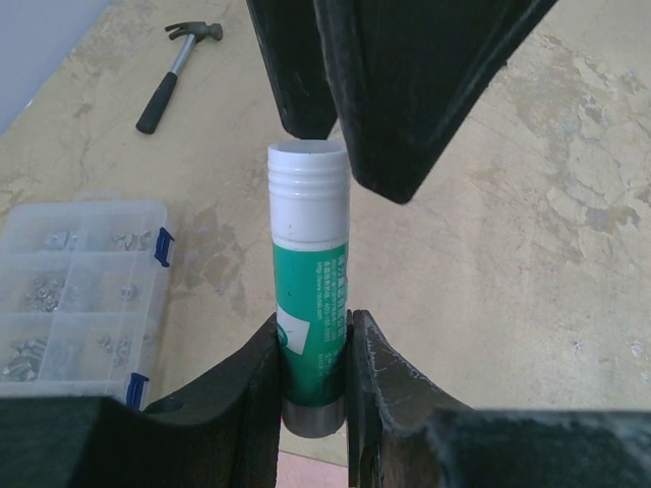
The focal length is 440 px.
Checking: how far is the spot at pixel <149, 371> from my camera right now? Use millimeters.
About 344 millimeters.
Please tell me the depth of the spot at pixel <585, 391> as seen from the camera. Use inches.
It's 12.5 inches away.
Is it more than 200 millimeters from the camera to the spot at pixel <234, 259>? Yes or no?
Yes
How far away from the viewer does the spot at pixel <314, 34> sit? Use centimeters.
12.4 centimeters, roughly.
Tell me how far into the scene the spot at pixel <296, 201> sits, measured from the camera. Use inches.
3.8 inches, roughly.
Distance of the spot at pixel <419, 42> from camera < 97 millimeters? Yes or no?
Yes
